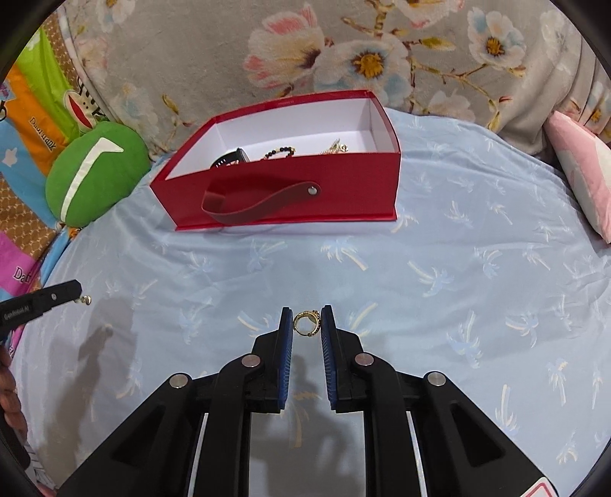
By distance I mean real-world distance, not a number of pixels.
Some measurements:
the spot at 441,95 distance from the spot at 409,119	12.3 centimetres
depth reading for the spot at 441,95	38.0 centimetres
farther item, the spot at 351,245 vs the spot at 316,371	the spot at 351,245
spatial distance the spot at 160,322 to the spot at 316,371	17.9 centimetres
